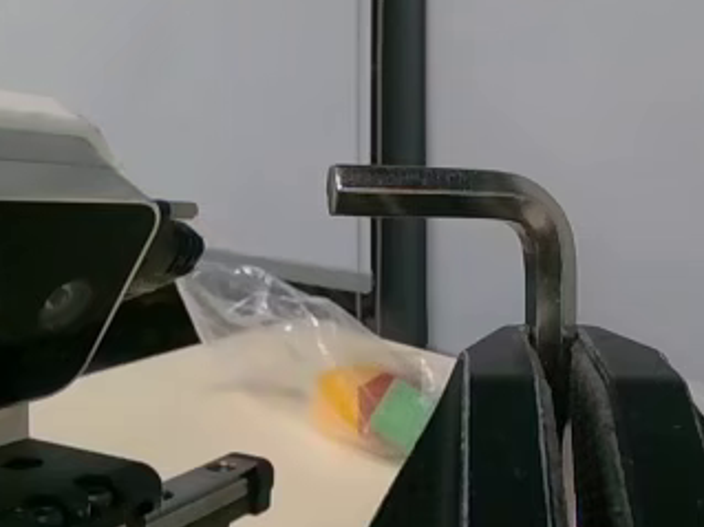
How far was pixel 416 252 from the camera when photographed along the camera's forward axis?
37.04 inches

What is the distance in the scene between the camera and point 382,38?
86.9cm

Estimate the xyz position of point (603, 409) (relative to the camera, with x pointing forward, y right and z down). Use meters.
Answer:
(0.074, 0.022, 0.013)

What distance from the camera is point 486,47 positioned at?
819mm

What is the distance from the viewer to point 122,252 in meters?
0.14

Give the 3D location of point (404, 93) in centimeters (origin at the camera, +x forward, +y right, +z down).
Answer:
(86.2, 5.4, -16.5)

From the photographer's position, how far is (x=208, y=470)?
0.583 feet

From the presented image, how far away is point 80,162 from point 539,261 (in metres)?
0.07

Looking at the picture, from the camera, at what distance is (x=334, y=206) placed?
0.338 feet

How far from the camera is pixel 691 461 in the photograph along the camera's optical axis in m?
0.07

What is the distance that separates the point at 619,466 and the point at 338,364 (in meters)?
0.55

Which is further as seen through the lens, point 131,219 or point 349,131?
point 349,131

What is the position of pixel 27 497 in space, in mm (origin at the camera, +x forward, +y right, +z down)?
(130, -46, 34)

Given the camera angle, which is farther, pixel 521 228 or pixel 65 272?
pixel 65 272

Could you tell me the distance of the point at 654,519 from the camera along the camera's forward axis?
6.1 cm

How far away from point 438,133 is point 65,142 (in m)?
0.73

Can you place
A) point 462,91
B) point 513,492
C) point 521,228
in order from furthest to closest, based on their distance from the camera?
point 462,91 → point 521,228 → point 513,492

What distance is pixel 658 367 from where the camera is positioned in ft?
0.26

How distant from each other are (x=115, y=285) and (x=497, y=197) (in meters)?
0.07

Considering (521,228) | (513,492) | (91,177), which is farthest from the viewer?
(91,177)

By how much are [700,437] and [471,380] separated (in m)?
0.02

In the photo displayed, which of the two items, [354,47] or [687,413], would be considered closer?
[687,413]
